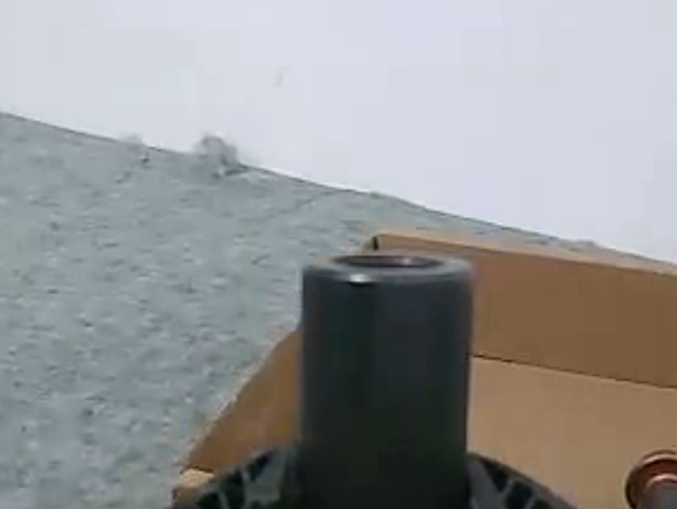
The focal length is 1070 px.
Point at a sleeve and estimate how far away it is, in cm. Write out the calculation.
Pixel: (387, 424)
Endpoints: (300, 429), (468, 431)
Size in the image = sqrt((468 - 300)^2 + (431 - 429)^2) = 168 px
Real size: about 1.8 cm
Depth = focal length * real size / size in the image = 1070 * 1.8 / 168 = 11.5 cm
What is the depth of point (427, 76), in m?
0.503
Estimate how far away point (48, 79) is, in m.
0.597
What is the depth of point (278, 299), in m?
0.393
